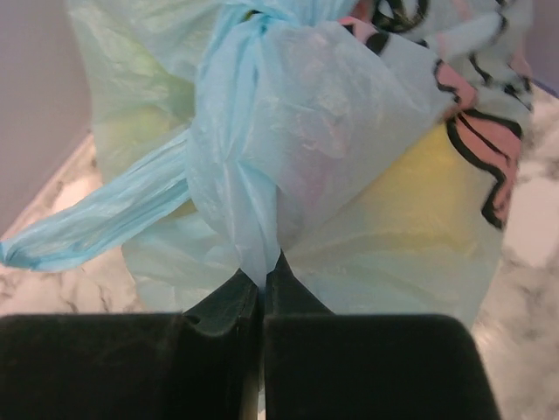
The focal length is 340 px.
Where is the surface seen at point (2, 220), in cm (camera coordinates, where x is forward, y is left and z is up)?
(25.6, 21.1, -0.7)

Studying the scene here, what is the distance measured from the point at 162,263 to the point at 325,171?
106 mm

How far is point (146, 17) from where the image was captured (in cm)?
18.3

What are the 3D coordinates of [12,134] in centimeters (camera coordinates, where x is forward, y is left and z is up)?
(22.4, 17.8, 5.1)

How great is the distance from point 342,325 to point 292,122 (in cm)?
11.5

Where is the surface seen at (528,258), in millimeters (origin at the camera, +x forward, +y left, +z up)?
(203, -148, -28)

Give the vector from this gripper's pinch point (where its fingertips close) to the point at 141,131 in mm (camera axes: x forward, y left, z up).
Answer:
(56, 78, 68)

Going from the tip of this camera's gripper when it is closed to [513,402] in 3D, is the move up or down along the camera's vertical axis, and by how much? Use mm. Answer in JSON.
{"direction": "down", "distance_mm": 89}

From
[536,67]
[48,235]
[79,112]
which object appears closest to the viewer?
[48,235]

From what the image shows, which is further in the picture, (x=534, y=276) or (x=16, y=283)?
(x=16, y=283)

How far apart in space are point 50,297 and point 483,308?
0.29 meters

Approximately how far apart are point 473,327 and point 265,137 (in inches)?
6.65

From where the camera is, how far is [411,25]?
0.547 feet

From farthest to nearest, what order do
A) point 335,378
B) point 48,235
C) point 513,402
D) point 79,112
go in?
point 79,112
point 513,402
point 48,235
point 335,378

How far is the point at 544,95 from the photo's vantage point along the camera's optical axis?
0.712ft

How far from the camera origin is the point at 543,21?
0.679ft

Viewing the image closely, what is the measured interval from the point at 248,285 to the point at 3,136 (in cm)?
21.9

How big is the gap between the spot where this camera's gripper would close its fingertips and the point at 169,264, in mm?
67

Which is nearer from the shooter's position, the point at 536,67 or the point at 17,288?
the point at 536,67

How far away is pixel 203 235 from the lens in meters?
0.17

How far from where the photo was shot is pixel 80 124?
0.26 metres

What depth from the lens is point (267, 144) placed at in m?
0.14

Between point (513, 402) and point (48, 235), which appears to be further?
point (513, 402)

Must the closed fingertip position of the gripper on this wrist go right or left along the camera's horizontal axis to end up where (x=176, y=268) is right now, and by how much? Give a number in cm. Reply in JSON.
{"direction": "left", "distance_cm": 5.1}

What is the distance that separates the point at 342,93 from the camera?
14.3cm

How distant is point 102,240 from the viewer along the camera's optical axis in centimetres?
17.5

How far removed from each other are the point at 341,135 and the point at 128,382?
5.00 inches
